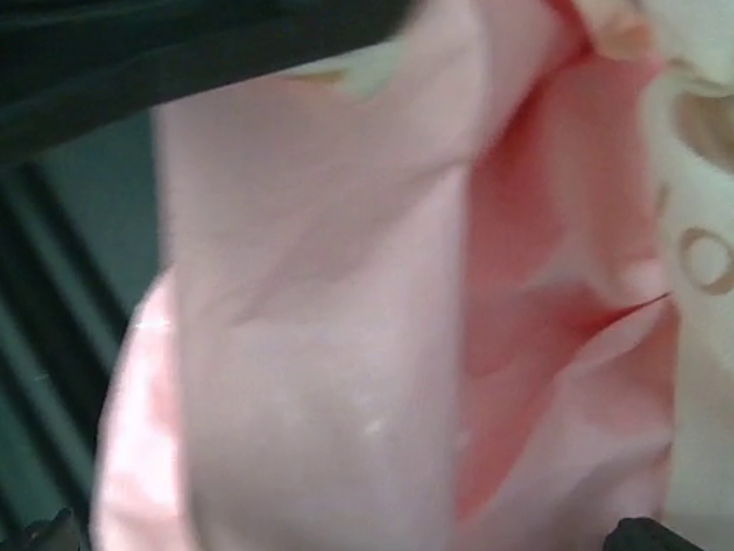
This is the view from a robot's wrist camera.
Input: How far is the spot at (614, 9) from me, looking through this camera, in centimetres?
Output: 10.8 centimetres or so.
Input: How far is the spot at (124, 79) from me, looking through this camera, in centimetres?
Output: 7.9 centimetres or so.
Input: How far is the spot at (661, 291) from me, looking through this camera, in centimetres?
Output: 10.8 centimetres or so.
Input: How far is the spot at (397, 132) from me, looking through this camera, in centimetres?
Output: 9.0 centimetres or so.
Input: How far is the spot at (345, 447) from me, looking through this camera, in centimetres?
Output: 8.7 centimetres or so.
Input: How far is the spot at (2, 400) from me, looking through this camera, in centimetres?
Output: 21.3 centimetres or so.
